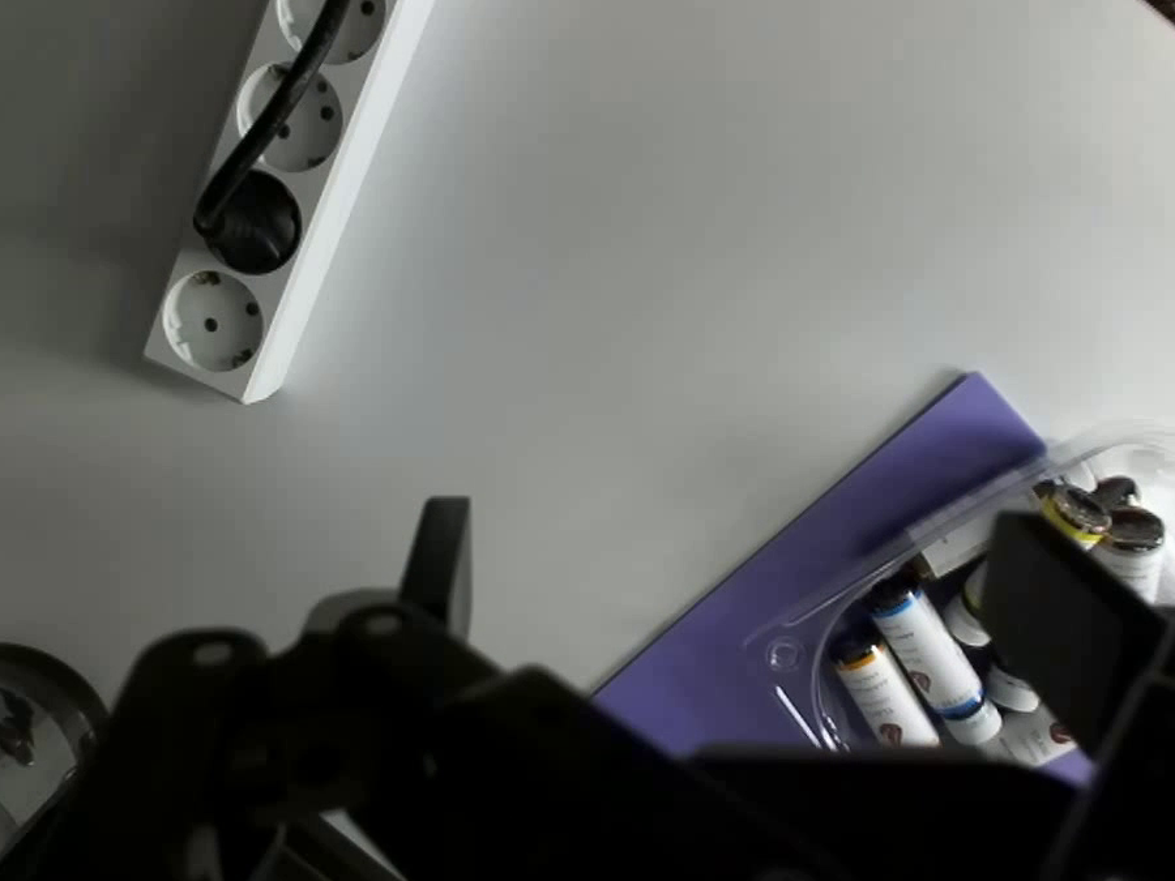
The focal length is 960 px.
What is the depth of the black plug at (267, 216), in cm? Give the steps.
Physical size ~ 3.8 cm
Endpoints: (228, 265), (290, 190)
Apparent size = sqrt((290 - 228)**2 + (265 - 190)**2) = 97 px
Distance from the camera = focal length * physical size / apparent size = 960 * 3.8 / 97 = 37.6 cm
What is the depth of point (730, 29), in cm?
37.8
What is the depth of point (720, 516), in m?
0.419
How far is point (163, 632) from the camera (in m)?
0.449
